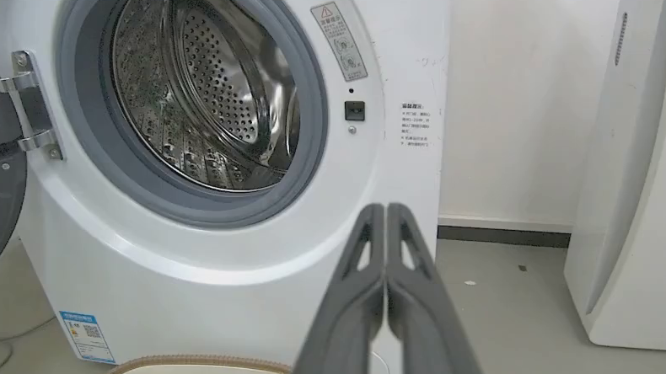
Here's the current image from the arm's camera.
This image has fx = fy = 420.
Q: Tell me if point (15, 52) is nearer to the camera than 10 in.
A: No.
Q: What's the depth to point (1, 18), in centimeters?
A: About 51.3 cm.
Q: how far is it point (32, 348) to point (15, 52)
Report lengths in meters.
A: About 0.601 m.
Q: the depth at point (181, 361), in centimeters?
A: About 58.8 cm.
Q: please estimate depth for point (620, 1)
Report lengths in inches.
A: About 23.7 in.
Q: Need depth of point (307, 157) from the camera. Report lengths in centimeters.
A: About 49.6 cm.
